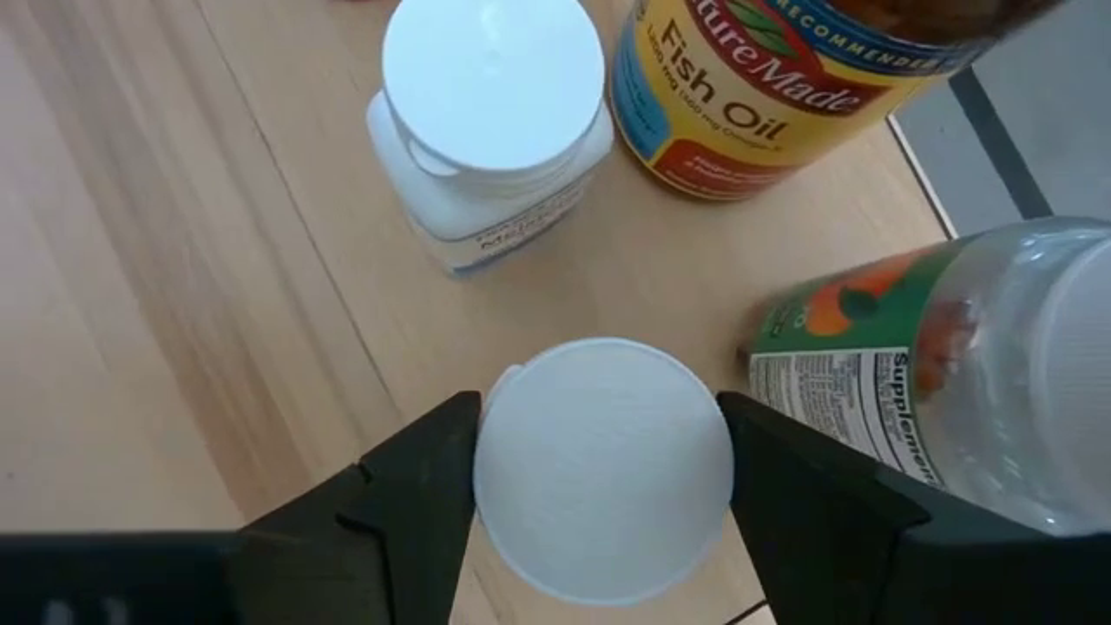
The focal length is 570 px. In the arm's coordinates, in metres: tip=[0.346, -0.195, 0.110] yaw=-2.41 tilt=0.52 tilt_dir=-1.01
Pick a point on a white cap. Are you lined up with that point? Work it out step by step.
White cap: at (492, 61)
Spot straight below the gripper: (606, 410)
Gap right in the picture ≈ -0.024 m
Gap up in the picture ≈ 0.060 m
Picture right, in the arm's axes = (cos(yaw), sin(yaw)) = (cos(-2.41), sin(-2.41)) = (-0.744, -0.668)
Picture up, in the arm's axes = (-sin(yaw), cos(yaw)) = (0.668, -0.744)
Move = gap right × picture right + gap up × picture up = -0.024 × (-0.744, -0.668) + 0.060 × (0.668, -0.744) = (0.058, -0.029) m
Goal = tip + move = (0.346, -0.195) + (0.058, -0.029) = (0.404, -0.224) m
Length of the move = √(0.058² + (-0.029)²) = 0.065 m
Lined up (within 0.02 m)? 0.065 ≥ 0.02, so no
